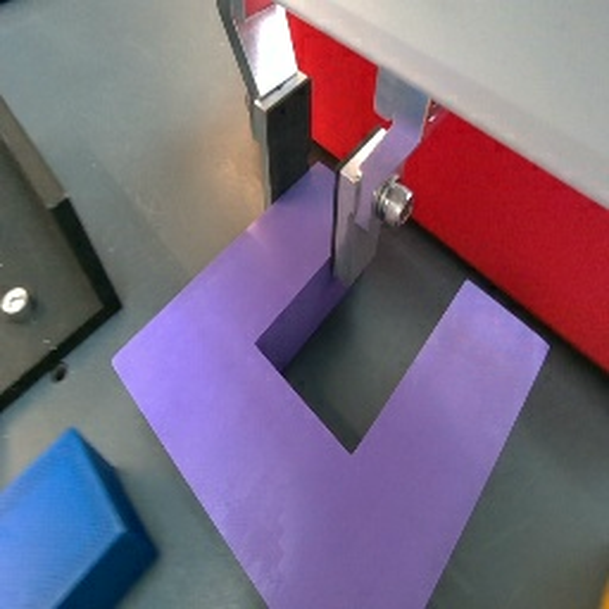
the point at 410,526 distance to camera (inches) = 4
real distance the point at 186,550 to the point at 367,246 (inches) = 4
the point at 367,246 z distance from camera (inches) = 6
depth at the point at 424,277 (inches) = 7
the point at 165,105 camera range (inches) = 9
